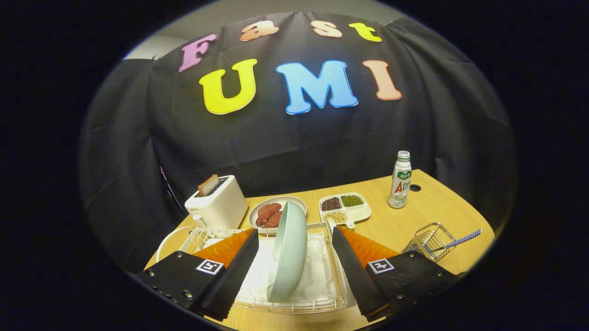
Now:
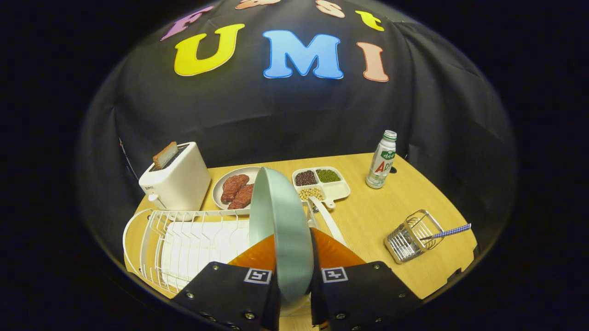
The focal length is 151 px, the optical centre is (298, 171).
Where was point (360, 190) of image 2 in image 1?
[381, 210]
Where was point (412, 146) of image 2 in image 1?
[439, 160]
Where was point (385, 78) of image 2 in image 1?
[398, 94]
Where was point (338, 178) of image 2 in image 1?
[361, 202]
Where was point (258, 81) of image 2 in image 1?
[282, 118]
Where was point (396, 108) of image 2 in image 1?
[415, 124]
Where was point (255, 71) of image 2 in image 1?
[277, 108]
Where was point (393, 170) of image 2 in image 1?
[417, 188]
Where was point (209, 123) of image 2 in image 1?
[244, 158]
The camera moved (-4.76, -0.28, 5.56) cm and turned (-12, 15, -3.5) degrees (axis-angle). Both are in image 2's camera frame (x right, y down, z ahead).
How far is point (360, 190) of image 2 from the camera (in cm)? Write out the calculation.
In image 1: (381, 210)
Lens distortion: too large to triangulate
Estimated depth ~ 43.9 cm
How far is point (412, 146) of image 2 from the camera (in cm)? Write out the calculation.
In image 1: (439, 160)
Lens distortion: too large to triangulate
Estimated depth ~ 73.4 cm
